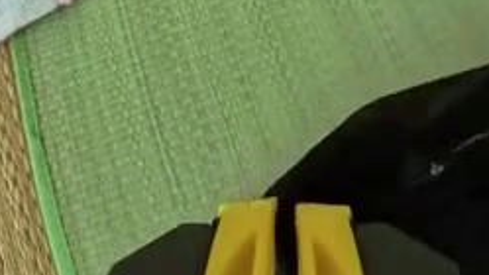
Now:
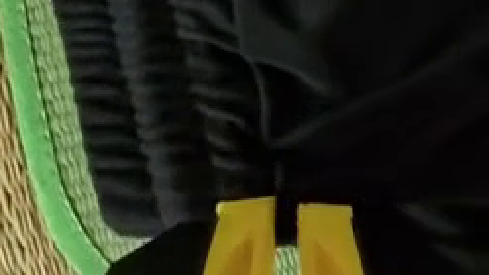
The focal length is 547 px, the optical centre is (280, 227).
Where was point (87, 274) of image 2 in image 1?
out of view
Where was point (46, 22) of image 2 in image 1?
out of view
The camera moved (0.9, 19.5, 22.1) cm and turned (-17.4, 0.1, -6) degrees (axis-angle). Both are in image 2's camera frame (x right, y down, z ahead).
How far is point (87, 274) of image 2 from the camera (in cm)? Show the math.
In image 1: out of view, so can't triangulate
Depth: about 30.9 cm
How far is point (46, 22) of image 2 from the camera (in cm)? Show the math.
In image 1: out of view, so can't triangulate
Depth: about 30.2 cm
